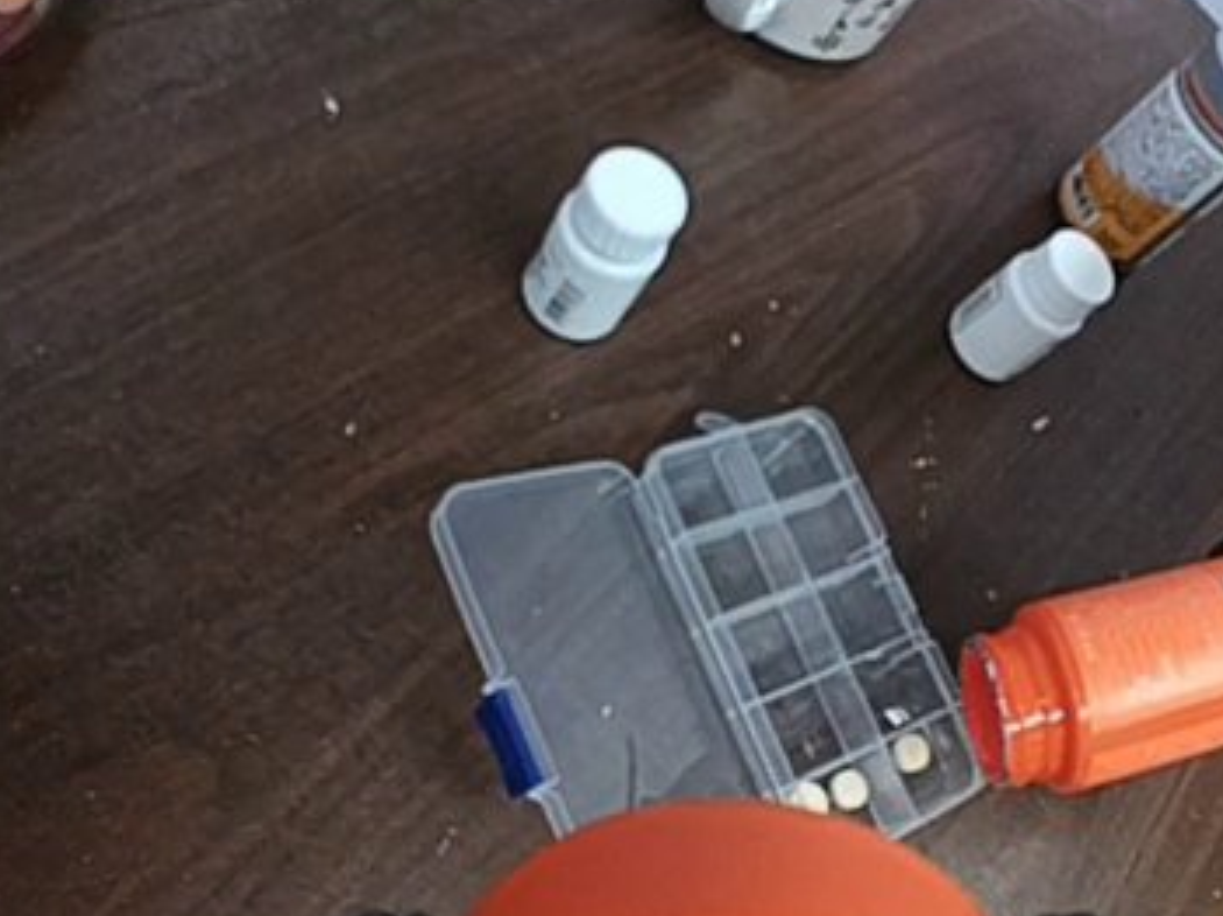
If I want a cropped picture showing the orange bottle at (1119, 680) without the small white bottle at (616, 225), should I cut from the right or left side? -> left
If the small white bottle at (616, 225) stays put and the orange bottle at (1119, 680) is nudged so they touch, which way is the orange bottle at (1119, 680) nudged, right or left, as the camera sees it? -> left
